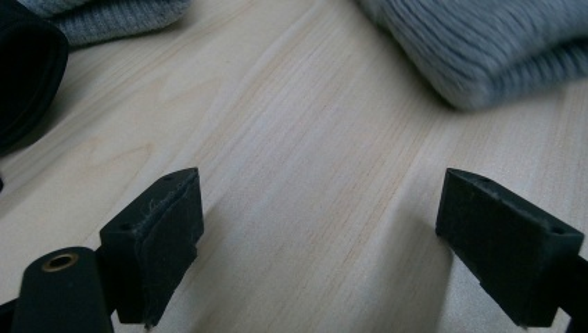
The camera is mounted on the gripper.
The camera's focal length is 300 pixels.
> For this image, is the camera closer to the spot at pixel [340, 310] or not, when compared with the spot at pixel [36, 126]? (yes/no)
yes
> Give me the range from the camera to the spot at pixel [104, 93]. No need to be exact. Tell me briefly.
About 5 inches.
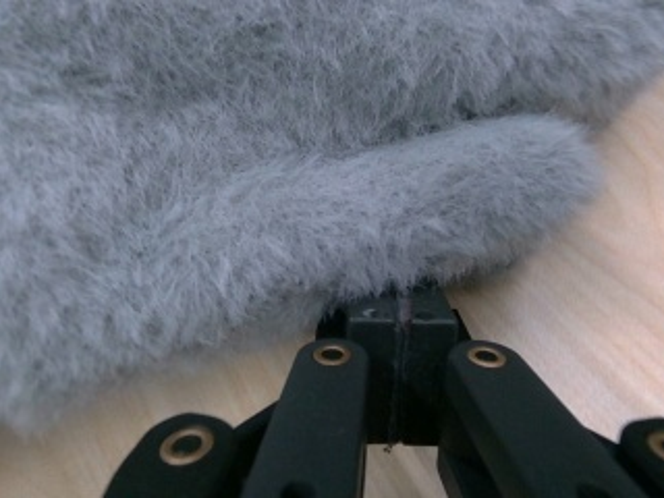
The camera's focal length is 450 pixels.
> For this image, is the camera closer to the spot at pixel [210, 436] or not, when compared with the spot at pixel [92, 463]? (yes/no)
yes
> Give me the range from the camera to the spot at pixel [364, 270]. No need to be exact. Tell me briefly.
About 3 inches.
